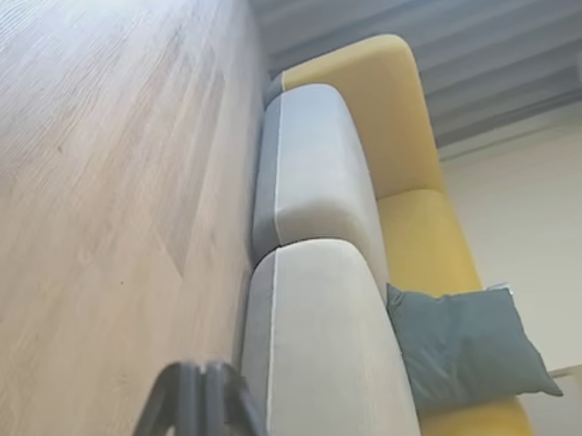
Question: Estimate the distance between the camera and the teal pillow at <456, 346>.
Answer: approximately 1.98 m

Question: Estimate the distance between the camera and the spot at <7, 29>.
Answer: approximately 1.04 m

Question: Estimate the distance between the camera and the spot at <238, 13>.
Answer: approximately 2.98 m

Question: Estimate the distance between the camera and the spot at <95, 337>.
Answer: approximately 1.01 m

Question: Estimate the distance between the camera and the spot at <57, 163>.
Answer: approximately 1.06 m

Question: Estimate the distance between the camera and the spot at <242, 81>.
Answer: approximately 2.69 m

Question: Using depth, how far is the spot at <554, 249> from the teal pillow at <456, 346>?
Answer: approximately 1.07 m

